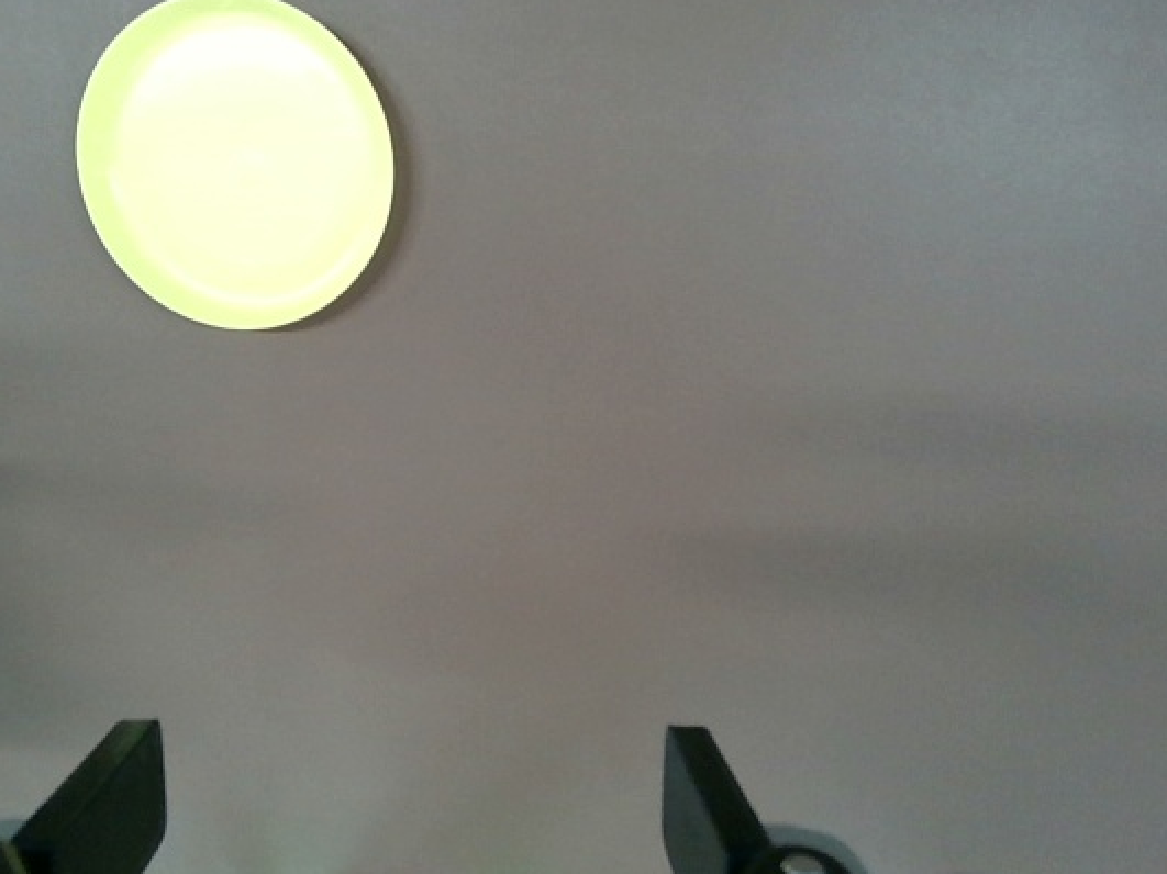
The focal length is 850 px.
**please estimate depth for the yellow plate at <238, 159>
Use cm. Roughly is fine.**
Roughly 49 centimetres

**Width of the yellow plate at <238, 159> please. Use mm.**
Roughly 186 millimetres

